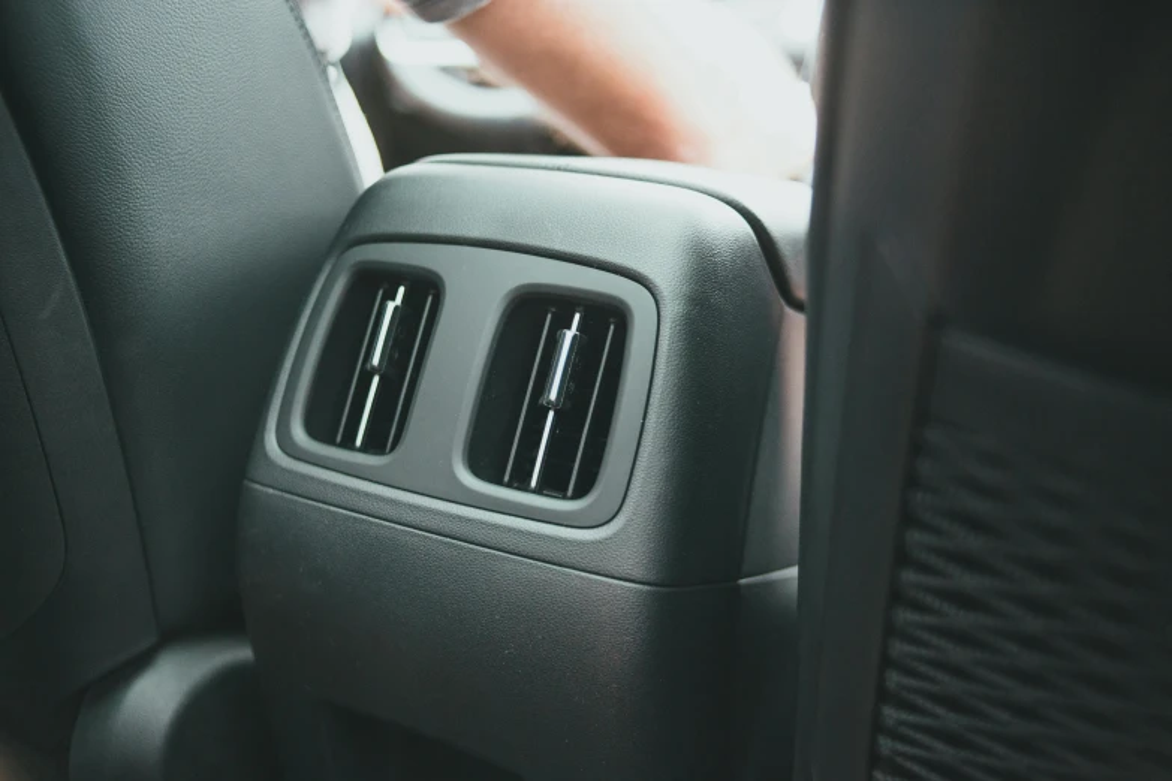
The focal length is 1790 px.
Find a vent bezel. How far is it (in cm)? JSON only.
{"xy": [466, 371], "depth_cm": 71.3}
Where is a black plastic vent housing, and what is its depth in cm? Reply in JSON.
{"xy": [550, 397], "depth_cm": 70.0}
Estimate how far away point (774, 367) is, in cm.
69.9
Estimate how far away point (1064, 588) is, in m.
0.474
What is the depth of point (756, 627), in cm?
70.8
